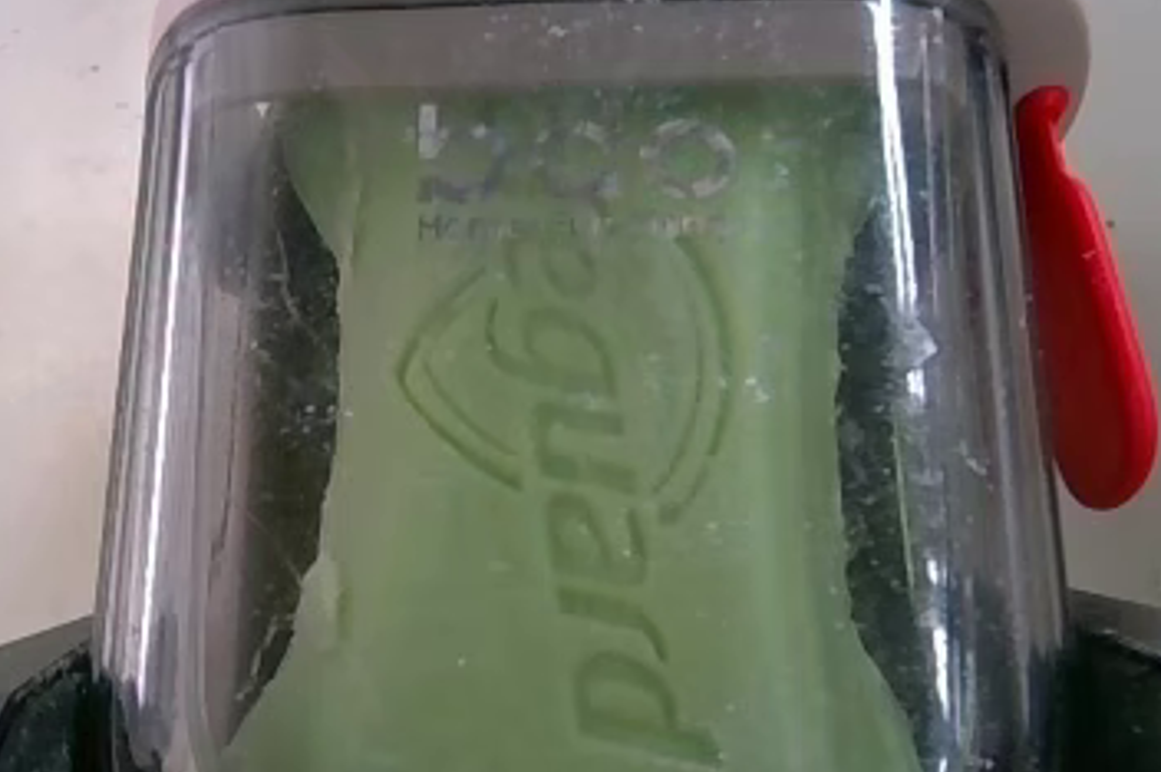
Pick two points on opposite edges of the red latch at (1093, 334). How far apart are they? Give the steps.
Real size ≈ 3.2 cm
Opposite edges: (1061, 92), (1116, 507)
Apparent size = sqrt((1116 - 1061)^2 + (507 - 92)^2) = 419 px
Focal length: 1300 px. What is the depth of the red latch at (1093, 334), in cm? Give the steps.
Depth = focal length * real size / apparent size = 1300 * 3.2 / 419 = 9.9 cm
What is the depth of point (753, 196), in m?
0.086
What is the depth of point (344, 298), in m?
0.087
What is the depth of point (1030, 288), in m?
0.092
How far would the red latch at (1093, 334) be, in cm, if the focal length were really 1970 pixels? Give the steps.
Depth = focal length * real size / apparent size = 1970 * 3.2 / 419 = 15.0 cm
